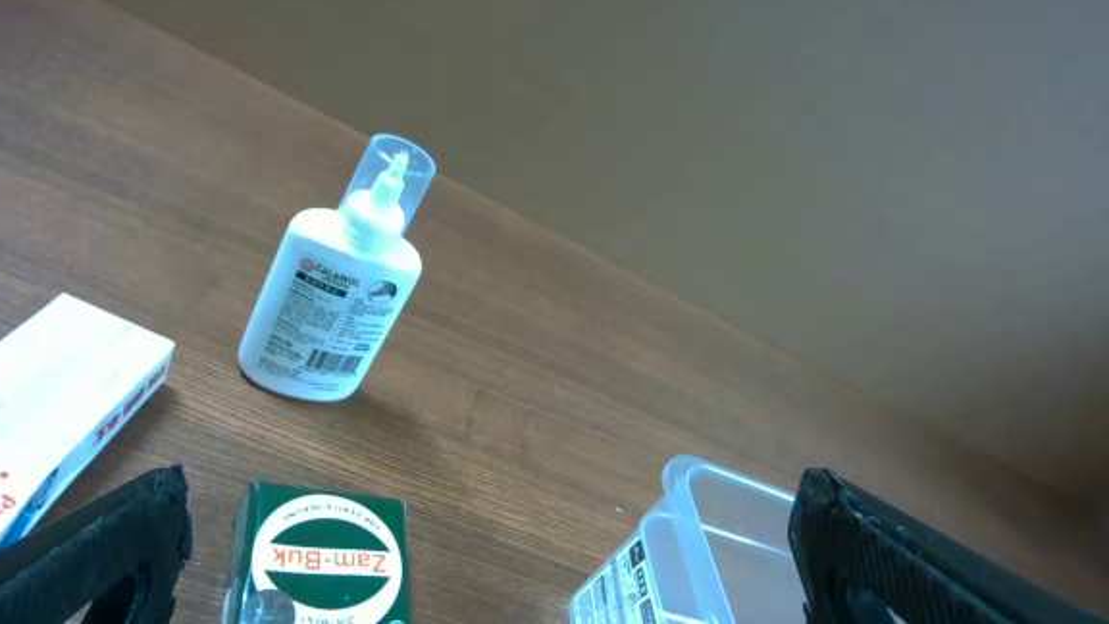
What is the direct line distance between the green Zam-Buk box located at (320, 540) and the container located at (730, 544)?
Roughly 16.8 centimeters in a straight line.
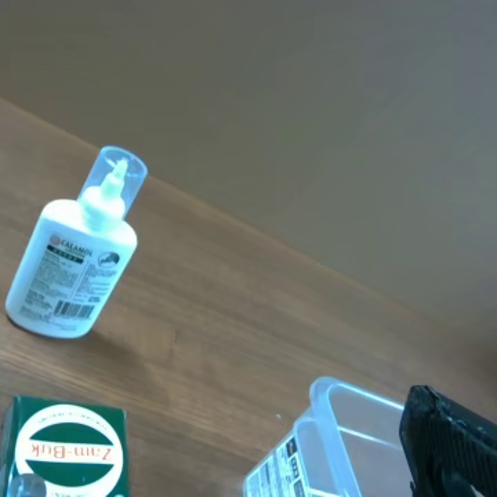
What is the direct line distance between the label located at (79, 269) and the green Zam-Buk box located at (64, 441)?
Roughly 10.0 centimeters in a straight line.
